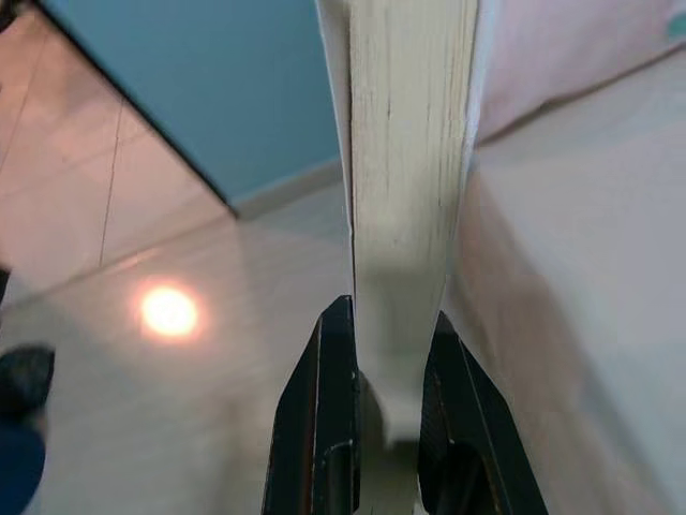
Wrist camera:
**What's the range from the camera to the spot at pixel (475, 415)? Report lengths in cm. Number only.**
6.7

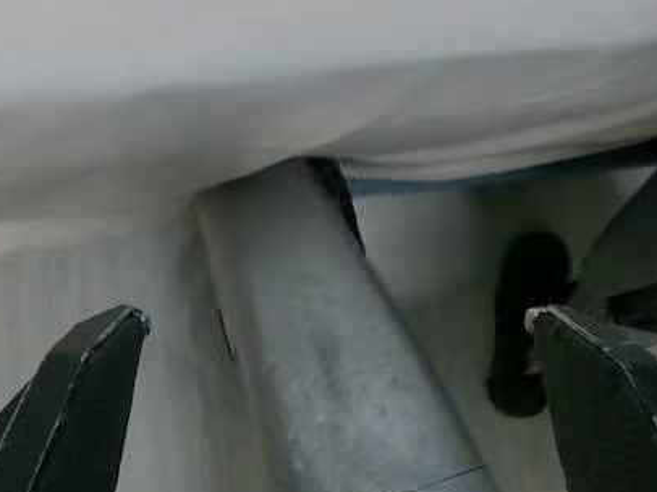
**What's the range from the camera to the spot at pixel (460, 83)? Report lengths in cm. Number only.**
22.6

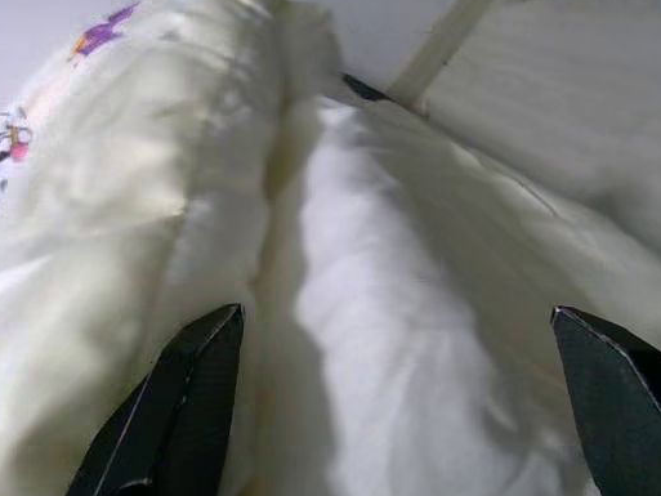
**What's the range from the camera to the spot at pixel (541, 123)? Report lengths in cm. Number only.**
85.4

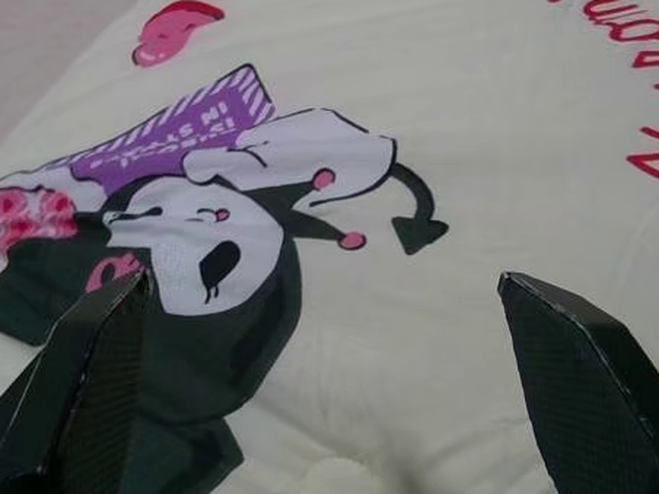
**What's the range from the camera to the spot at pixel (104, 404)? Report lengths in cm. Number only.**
7.9

